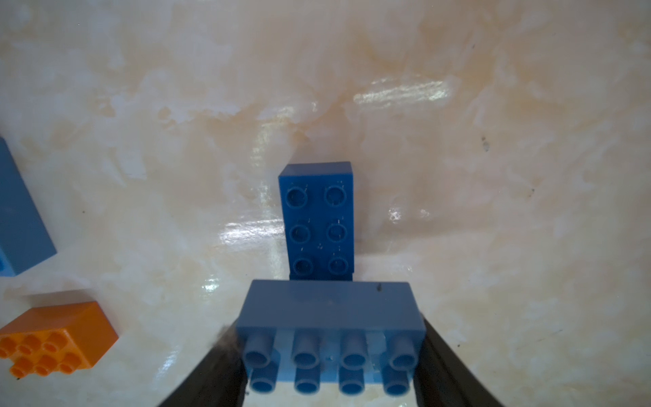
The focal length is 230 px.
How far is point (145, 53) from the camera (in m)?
0.100
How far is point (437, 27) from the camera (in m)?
0.094
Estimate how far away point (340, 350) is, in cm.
7.4
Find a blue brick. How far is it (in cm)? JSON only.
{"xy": [315, 185], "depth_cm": 9.6}
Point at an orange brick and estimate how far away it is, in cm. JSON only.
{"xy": [59, 338], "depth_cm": 13.2}
